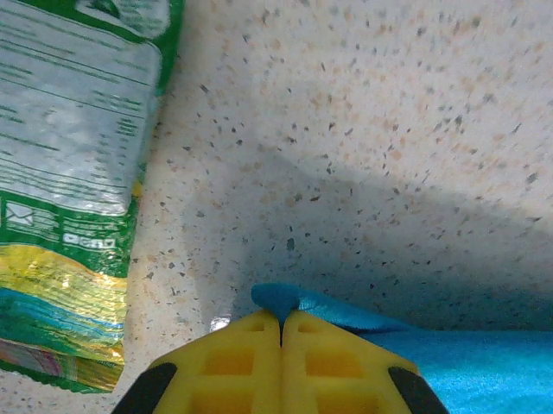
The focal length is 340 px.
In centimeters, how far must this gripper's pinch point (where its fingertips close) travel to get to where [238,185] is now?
6.0

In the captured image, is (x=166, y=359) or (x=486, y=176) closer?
(x=166, y=359)

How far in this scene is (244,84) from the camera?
0.399 ft

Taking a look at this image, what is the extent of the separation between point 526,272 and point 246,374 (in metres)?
0.127

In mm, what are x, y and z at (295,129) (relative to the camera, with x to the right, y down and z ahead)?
(7, -29, 125)

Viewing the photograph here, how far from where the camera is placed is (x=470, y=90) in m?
0.119

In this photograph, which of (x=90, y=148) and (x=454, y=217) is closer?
(x=90, y=148)

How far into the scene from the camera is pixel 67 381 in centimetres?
13.6

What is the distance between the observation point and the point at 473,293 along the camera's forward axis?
14.0 centimetres

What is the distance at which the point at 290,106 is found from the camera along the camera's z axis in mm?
123

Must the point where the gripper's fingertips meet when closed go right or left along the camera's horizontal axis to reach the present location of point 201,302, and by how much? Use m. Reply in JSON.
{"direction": "left", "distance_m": 0.034}

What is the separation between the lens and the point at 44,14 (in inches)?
3.86

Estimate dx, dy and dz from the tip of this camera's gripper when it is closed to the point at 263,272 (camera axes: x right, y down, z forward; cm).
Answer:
(-0.7, -0.6, 4.8)

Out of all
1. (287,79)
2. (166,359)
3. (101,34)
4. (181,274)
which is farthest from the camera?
(181,274)

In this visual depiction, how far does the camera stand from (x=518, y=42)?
0.375 ft

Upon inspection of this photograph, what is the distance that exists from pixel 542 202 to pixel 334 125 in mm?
86

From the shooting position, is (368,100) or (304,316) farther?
(368,100)

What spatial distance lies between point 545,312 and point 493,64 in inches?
4.13

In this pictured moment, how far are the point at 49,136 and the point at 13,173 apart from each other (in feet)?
0.060

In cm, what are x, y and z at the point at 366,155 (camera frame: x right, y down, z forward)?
(3.4, -1.9, 12.7)

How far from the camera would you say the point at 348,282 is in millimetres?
141

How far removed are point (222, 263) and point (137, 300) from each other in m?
0.043

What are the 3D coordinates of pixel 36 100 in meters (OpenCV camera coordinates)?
(-0.072, -0.032, 0.100)

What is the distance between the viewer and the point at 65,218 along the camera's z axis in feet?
0.365

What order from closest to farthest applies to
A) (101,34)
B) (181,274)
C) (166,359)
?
(166,359), (101,34), (181,274)

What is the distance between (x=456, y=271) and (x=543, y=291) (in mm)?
38

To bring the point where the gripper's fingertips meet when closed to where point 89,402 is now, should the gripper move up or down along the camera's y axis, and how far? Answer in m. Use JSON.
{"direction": "down", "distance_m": 0.062}
